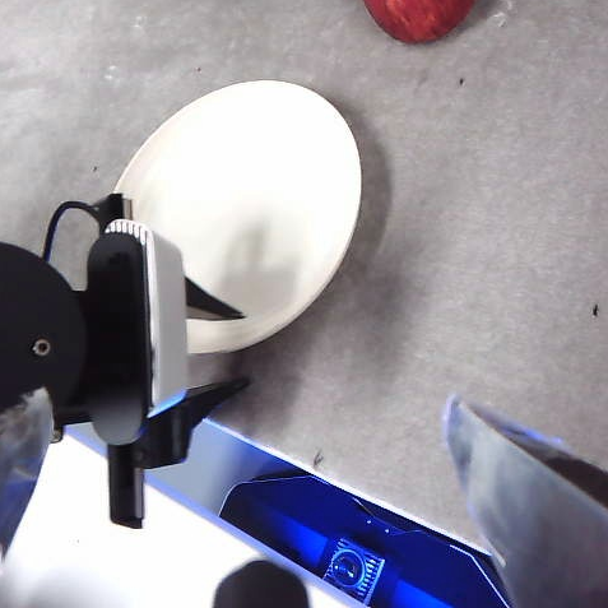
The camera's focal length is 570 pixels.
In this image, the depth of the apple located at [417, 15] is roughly 0.34 metres.
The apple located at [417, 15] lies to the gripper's right.
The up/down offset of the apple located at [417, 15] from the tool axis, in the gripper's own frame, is 0.11 metres up.
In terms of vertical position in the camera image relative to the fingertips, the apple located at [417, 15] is further up.
